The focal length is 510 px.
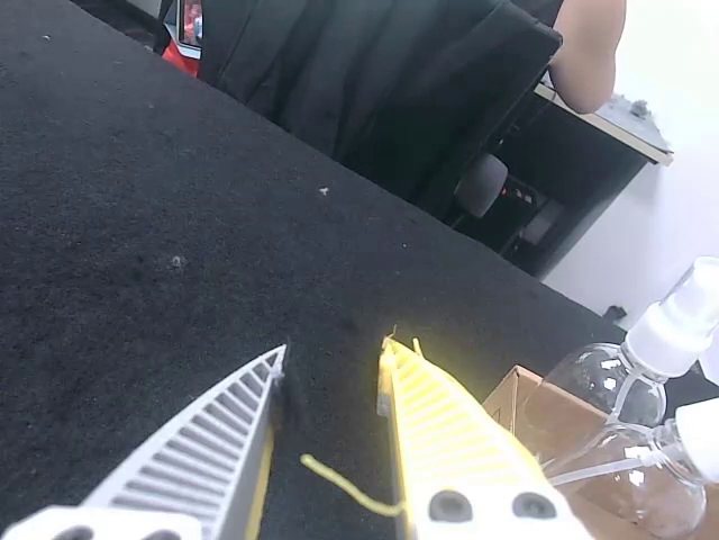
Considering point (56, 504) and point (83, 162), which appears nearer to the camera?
point (56, 504)

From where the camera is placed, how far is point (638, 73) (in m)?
1.243

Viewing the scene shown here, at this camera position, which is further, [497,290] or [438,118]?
[438,118]

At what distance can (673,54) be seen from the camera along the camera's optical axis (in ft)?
3.903

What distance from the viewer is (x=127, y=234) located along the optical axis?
0.909ft

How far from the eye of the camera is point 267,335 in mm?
267

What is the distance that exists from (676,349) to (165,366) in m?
0.199

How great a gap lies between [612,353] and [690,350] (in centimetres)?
2.7

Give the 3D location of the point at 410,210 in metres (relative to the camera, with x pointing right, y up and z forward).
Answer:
(0.053, 0.045, 0.424)

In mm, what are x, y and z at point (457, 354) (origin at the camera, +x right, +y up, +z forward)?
(69, -56, 319)

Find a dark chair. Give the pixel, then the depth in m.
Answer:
(371, 79), 0.508 m

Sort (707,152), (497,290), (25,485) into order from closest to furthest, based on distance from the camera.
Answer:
1. (25,485)
2. (497,290)
3. (707,152)

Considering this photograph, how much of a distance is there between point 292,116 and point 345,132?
5.8 cm

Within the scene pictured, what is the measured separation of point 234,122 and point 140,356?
23.9 cm

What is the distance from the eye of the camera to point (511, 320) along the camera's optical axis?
37.0 cm

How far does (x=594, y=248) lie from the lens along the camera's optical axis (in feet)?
4.359

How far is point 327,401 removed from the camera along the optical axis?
253 millimetres

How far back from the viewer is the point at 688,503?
0.517 feet
